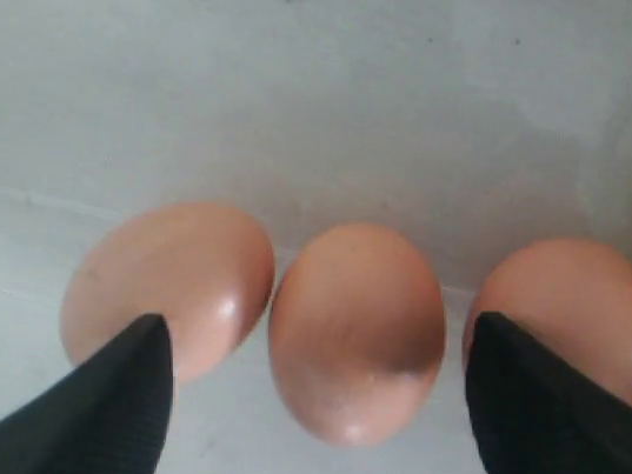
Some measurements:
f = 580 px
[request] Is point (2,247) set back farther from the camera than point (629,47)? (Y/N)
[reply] Y
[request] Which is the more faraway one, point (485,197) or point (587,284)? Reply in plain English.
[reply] Point (485,197) is the more distant one.
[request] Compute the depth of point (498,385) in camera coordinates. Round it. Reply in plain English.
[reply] 0.11 m from the camera.
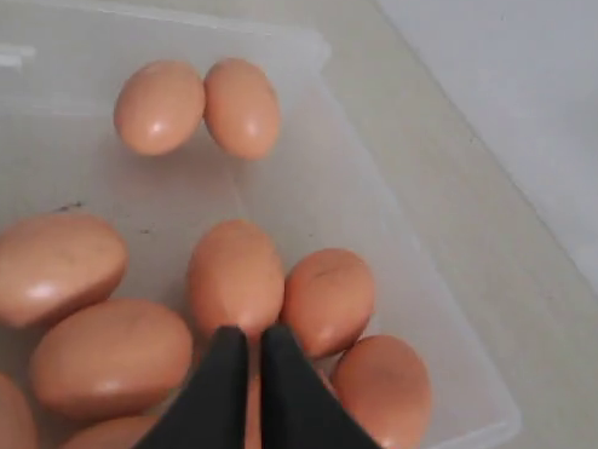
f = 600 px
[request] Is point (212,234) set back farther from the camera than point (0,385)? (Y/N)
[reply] Y
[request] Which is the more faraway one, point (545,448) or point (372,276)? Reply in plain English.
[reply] Point (545,448) is the more distant one.
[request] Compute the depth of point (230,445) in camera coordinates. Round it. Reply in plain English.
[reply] 0.08 m from the camera.
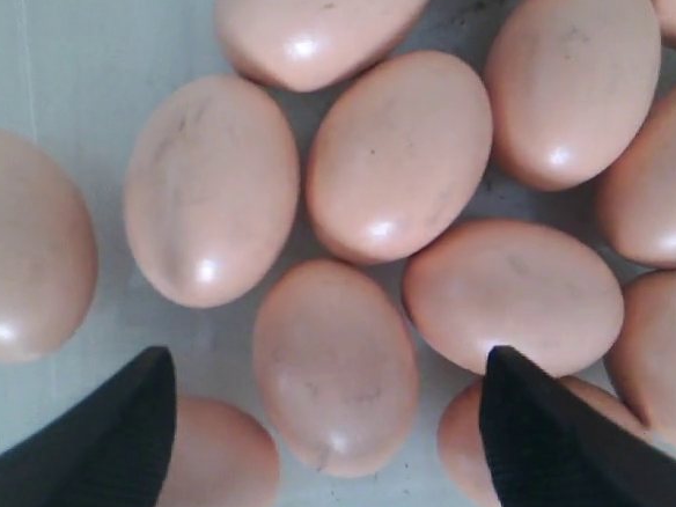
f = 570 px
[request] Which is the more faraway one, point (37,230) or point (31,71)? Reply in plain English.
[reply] Point (31,71) is the more distant one.
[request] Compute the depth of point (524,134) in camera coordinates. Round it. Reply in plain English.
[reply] 0.14 m from the camera.
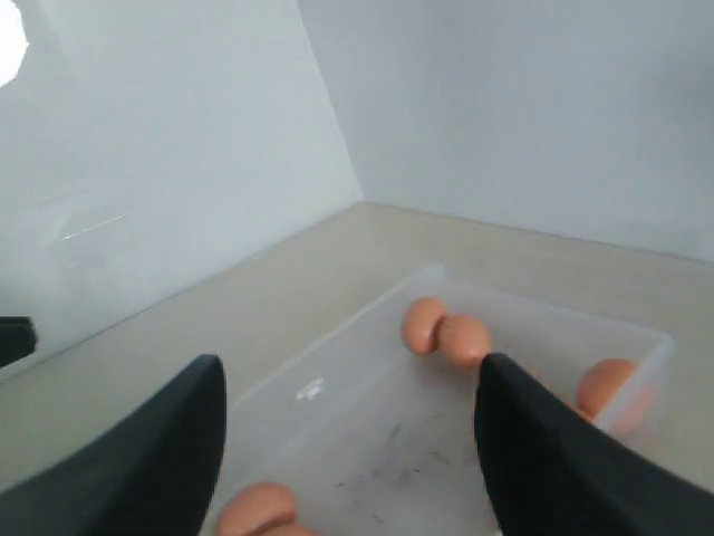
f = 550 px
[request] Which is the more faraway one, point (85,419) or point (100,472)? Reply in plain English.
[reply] Point (85,419) is the more distant one.
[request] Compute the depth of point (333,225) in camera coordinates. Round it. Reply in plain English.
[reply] 1.00 m from the camera.
